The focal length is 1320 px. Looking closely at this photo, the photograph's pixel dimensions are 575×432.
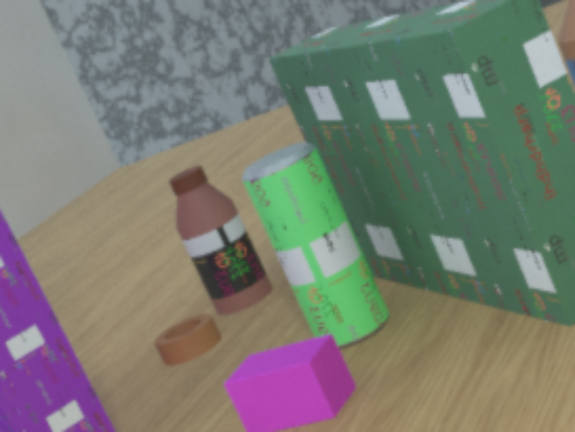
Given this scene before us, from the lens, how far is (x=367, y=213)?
0.95 meters

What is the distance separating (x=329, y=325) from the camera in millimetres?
875

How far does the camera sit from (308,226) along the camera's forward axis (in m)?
0.86

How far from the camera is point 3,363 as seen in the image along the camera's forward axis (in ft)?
2.67

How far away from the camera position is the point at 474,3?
773 mm

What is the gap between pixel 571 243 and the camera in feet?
2.44

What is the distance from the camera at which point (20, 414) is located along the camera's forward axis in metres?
0.82

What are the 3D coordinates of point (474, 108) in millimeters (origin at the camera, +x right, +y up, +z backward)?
(103, 59, -727)

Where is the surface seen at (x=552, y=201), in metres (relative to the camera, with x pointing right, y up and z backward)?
(0.148, 0.008, -0.739)

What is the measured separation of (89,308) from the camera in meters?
1.34
